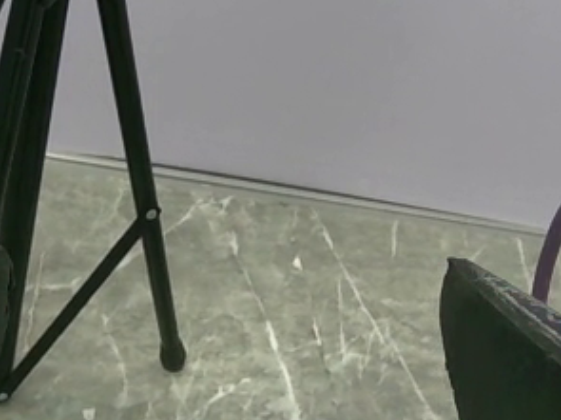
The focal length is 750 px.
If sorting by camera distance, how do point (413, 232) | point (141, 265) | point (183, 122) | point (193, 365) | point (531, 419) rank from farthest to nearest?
1. point (413, 232)
2. point (183, 122)
3. point (141, 265)
4. point (193, 365)
5. point (531, 419)

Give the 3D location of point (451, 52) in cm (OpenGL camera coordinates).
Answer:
(16.3, 15.2, -71.4)

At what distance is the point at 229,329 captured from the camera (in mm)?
584

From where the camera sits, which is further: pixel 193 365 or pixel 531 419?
pixel 193 365

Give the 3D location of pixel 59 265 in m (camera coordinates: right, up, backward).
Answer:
(-0.175, -0.043, -0.585)

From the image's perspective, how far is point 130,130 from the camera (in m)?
0.380

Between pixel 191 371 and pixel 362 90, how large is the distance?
0.333m

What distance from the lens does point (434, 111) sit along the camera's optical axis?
0.754 metres

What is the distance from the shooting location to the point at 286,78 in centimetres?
71.0

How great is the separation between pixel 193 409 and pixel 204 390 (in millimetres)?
20

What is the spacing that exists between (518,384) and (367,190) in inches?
27.65

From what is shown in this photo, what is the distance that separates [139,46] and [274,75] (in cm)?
12.9

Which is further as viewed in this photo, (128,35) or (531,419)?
(128,35)

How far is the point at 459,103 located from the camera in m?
0.750

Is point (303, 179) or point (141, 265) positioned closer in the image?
point (141, 265)

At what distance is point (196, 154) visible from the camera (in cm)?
75.2

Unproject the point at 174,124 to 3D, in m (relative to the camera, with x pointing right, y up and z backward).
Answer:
(-0.105, 0.084, -0.726)

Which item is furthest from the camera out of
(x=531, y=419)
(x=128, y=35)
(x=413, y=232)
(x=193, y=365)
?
(x=413, y=232)

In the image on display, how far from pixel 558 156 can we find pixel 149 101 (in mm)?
437

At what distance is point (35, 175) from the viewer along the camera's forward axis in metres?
0.365

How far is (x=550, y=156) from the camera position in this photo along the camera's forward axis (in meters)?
0.805

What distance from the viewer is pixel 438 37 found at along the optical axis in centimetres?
70.2

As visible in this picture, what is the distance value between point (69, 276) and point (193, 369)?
0.125 meters
